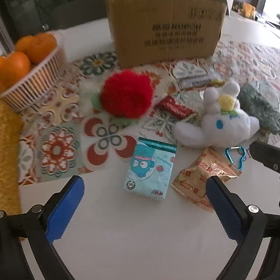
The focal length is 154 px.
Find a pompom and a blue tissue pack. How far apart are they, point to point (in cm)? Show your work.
Pompom: at (128, 95), depth ≈ 19.6 cm
Blue tissue pack: at (150, 170), depth ≈ 17.9 cm
Difference in the image plane ≈ 9.8 cm
Depth difference = 19.6 − 17.9 = 1.7 cm
Total distance = √(difference in the image plane² + depth difference²) = √(9.8² + 1.7²) = 9.9 cm
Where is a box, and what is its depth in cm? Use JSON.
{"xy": [165, 31], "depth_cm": 24.1}
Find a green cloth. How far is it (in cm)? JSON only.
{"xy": [262, 111], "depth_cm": 22.2}
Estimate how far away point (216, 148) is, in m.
0.214
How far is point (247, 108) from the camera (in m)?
0.231
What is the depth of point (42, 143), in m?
0.229
